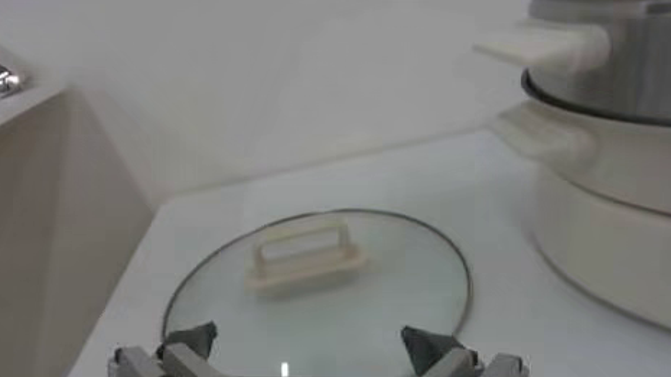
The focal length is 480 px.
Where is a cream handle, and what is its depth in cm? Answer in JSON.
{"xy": [557, 48], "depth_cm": 26.6}
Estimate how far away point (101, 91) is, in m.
0.672
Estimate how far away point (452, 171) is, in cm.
58.7
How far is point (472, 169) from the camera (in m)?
0.579
